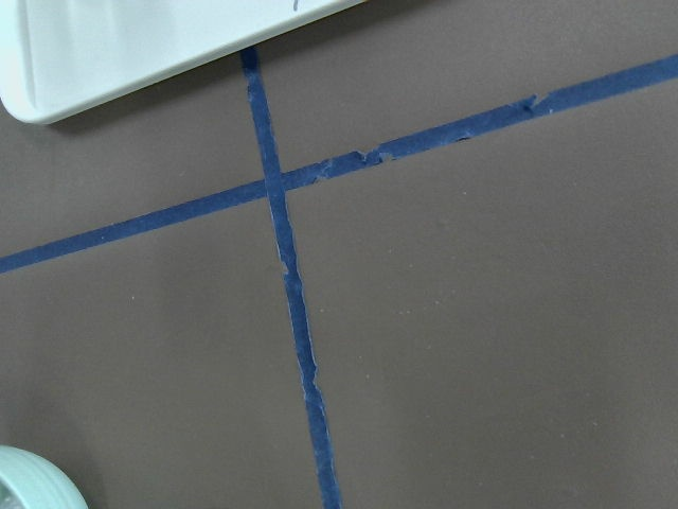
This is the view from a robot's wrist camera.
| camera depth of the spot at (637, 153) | 8 inches. |
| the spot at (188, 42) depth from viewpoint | 11 inches. |
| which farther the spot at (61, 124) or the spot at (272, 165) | The spot at (61, 124). |
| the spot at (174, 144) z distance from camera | 11 inches. |
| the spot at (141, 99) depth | 12 inches. |
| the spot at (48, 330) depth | 12 inches. |
